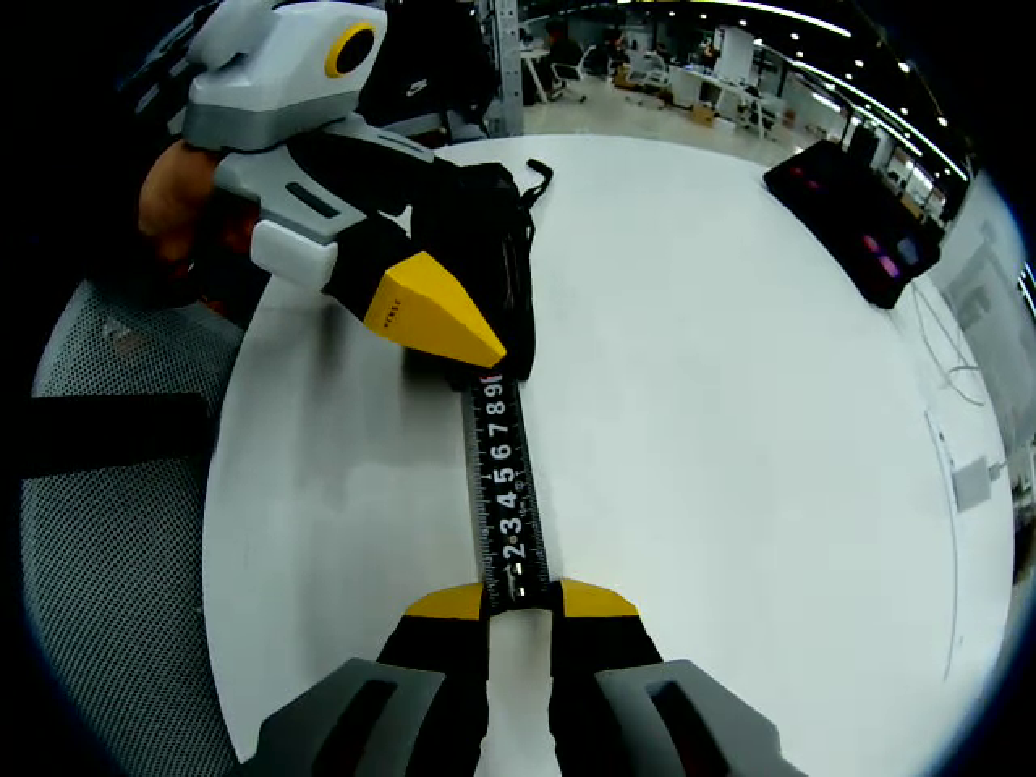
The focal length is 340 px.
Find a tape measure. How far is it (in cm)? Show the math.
Position in the image: (509, 534)
Edges: (471, 498), (533, 488)
Apparent size = √((533 − 471)² + (498 − 488)²) = 63 px
Actual size ≈ 2.3 cm
Distance from the camera = focal length × actual size ÷ apparent size = 340 × 2.3 ÷ 63 = 12.4 cm
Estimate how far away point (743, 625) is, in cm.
10.6
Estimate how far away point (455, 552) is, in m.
0.133
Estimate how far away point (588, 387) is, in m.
0.162
